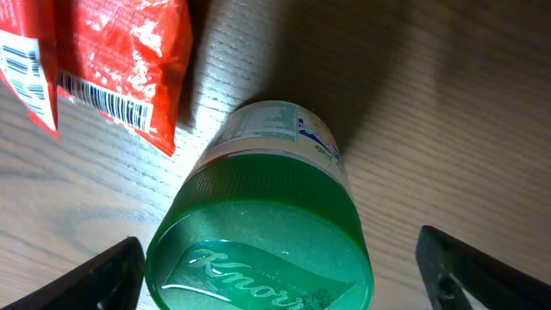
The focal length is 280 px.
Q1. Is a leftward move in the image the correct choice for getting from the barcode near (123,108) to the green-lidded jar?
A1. no

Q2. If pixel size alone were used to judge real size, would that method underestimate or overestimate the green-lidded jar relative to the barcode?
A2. overestimate

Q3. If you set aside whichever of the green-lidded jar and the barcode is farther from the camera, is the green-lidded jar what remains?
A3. yes

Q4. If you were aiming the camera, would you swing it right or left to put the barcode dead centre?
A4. left

